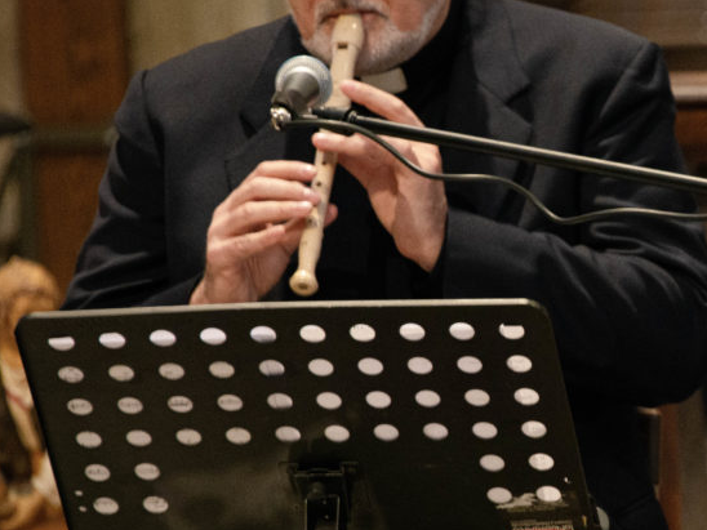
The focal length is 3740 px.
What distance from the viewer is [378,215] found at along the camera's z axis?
483 cm

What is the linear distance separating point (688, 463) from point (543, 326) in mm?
3208

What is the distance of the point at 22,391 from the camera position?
7083 mm

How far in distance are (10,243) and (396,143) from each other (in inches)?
303

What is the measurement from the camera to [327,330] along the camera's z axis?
4.13m

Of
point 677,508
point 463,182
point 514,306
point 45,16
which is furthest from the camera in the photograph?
point 45,16

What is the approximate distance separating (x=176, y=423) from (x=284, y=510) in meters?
0.20

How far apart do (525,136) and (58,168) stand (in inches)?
279

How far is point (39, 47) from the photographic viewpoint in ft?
40.4

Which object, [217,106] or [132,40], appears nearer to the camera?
[217,106]

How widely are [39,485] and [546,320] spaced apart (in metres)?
3.07

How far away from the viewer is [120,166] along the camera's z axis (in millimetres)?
5583

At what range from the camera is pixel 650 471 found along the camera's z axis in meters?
5.42

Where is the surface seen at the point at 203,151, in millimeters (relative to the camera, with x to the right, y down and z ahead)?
(-220, -167, 5493)

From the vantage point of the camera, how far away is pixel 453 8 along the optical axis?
18.5 feet

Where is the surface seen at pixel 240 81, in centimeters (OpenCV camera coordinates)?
(-17, -28, 565)

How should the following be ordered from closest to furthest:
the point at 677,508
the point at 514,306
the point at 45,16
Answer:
1. the point at 514,306
2. the point at 677,508
3. the point at 45,16

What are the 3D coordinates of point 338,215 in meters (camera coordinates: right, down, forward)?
(-0.02, -0.07, 5.25)

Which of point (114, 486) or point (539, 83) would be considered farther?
point (539, 83)

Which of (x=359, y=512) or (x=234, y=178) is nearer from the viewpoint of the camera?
(x=359, y=512)

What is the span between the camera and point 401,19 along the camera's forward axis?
530 cm

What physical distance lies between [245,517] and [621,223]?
96cm

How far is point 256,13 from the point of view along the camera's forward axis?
12434mm
